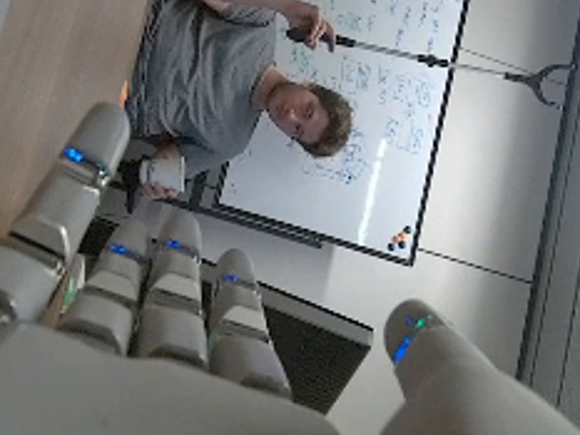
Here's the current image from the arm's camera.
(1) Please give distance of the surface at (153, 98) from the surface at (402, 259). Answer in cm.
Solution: It comes to 107.6 centimeters.
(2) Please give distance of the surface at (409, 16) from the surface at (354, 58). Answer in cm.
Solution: It comes to 26.9 centimeters.
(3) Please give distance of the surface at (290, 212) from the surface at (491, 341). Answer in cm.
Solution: It comes to 107.5 centimeters.
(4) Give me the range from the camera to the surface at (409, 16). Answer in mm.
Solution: Looks like 2144 millimeters.
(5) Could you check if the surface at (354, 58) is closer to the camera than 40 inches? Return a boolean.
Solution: False
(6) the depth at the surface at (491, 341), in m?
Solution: Looks like 2.380 meters.
